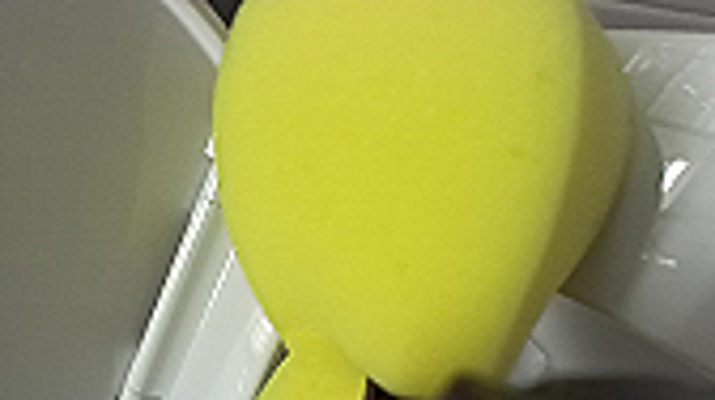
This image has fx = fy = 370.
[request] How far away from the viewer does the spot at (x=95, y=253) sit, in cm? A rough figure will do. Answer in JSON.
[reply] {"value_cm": 21}
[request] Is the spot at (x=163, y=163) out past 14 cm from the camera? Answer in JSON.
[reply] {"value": true}
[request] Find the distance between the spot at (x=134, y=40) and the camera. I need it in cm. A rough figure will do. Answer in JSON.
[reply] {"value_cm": 19}
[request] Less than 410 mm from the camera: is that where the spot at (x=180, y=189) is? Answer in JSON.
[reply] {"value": true}
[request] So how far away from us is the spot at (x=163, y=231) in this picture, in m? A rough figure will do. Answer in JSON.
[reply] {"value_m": 0.22}
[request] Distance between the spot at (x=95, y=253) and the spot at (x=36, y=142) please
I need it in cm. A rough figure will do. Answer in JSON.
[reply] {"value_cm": 6}
